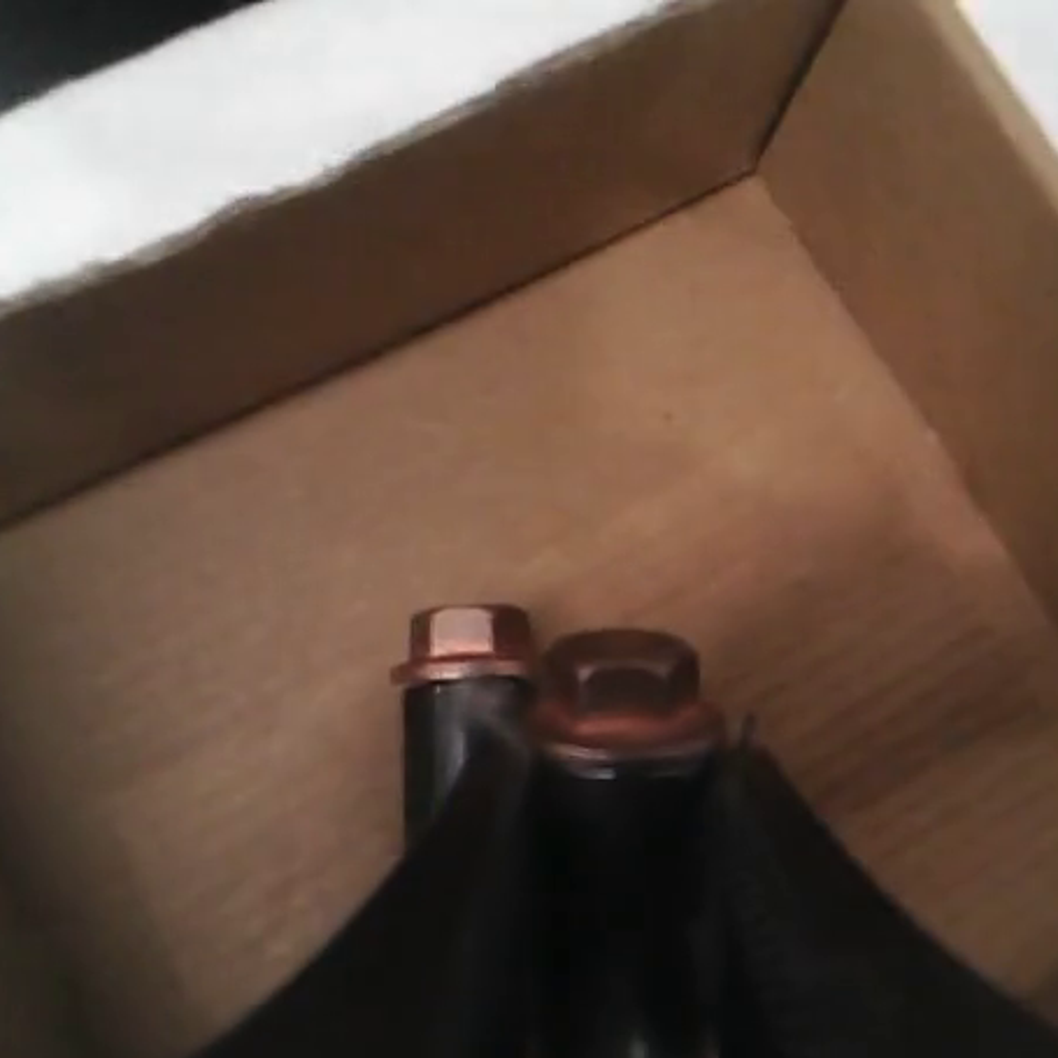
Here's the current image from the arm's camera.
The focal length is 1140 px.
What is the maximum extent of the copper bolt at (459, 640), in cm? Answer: Roughly 1.5 centimetres at its longest.
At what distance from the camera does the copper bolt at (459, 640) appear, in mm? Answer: It's 143 millimetres away.
